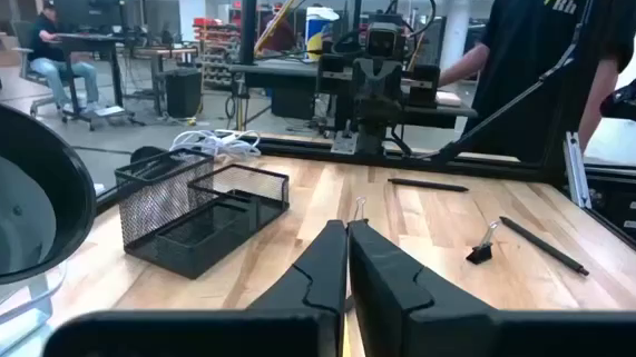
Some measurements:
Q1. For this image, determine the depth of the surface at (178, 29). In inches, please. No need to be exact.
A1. around 166in

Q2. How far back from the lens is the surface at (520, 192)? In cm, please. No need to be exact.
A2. around 67cm

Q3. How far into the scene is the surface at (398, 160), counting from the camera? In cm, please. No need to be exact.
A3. around 77cm

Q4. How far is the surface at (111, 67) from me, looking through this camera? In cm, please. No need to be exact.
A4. around 371cm

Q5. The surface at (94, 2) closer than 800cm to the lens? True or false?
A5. true

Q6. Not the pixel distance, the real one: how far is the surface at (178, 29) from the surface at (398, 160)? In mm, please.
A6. around 4269mm

